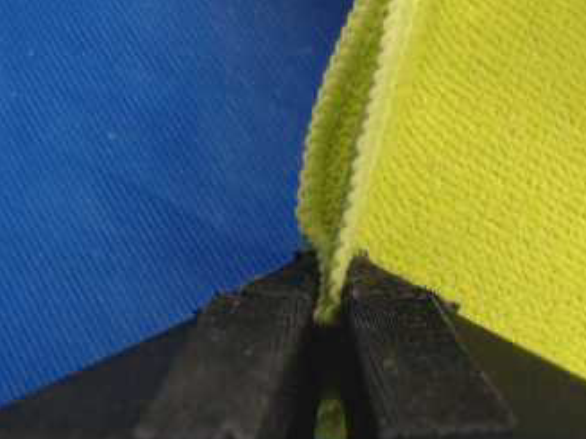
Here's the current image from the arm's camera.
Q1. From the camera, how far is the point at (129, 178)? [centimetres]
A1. 22.4 cm

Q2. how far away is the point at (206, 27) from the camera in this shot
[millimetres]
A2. 236 mm

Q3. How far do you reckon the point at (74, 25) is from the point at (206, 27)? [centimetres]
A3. 2.8 cm

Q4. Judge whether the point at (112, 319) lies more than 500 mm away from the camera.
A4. nope

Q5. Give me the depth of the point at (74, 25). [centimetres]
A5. 24.0 cm

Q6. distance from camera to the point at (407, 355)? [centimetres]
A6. 10.4 cm

